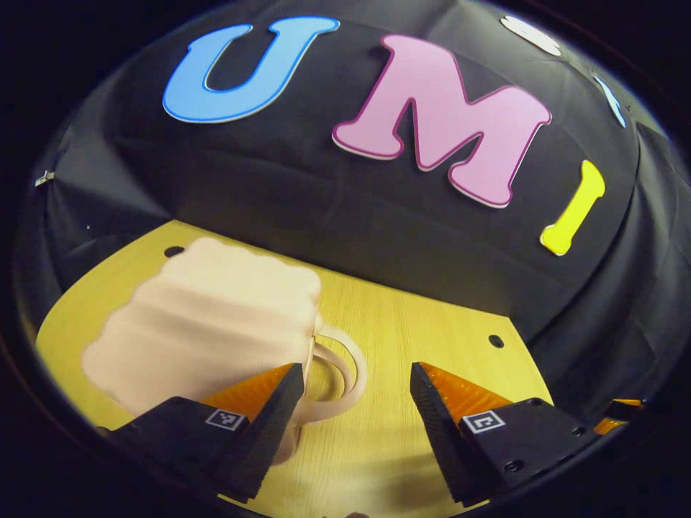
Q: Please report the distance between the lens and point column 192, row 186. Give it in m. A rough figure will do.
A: Around 0.39 m.
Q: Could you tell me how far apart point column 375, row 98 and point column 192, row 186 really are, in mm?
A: Around 401 mm.
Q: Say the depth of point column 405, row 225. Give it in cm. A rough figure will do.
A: Around 41 cm.
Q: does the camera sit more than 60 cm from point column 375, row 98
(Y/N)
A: N.
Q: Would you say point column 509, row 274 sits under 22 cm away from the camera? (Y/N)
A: N.
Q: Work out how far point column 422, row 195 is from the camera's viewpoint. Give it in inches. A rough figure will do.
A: Around 14 in.
